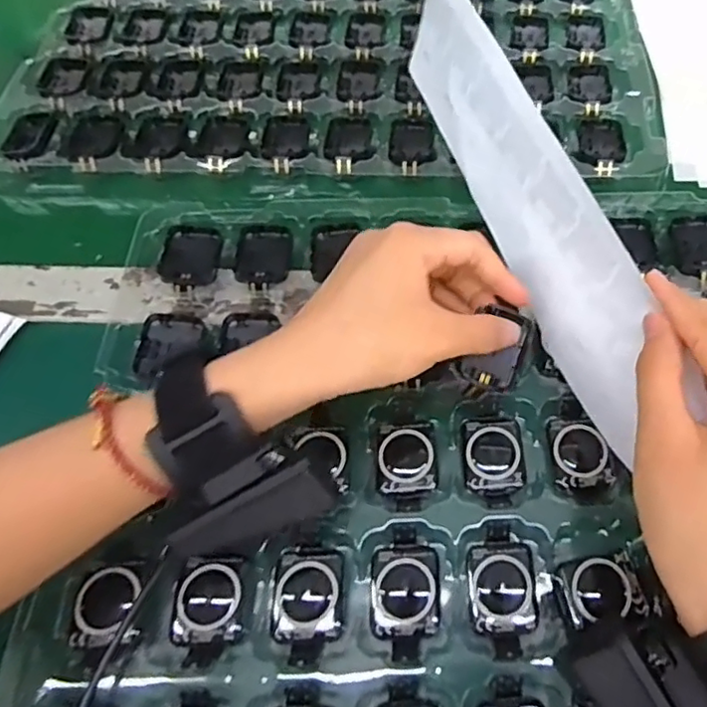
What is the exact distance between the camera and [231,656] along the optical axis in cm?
30.7

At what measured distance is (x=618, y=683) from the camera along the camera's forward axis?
0.236m

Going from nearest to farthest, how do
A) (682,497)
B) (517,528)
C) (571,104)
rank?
(682,497) < (517,528) < (571,104)

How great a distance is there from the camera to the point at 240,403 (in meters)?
0.249

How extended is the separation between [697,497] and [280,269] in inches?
10.50

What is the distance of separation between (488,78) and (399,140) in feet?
0.449

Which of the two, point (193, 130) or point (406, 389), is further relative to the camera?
point (193, 130)

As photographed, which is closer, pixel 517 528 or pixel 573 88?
pixel 517 528

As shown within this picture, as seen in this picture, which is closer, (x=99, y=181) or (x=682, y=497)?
(x=682, y=497)

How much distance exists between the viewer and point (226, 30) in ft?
1.667

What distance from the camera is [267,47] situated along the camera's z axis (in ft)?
1.612

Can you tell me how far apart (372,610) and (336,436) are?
0.087 metres

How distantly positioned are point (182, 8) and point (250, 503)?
447 millimetres

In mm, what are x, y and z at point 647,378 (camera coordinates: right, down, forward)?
(120, 9, 228)

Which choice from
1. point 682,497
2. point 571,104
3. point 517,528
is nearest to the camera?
point 682,497

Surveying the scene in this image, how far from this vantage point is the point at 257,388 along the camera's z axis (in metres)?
0.251

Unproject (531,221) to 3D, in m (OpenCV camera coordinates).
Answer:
(0.097, -0.072, 0.305)

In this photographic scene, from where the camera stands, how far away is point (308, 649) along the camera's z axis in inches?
11.81

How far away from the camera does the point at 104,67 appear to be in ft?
1.642

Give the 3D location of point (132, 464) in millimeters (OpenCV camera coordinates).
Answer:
(-79, 39, 250)

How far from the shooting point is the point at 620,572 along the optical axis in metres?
0.284

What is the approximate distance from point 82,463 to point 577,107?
15.20 inches

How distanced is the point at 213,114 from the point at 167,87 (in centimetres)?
5.2
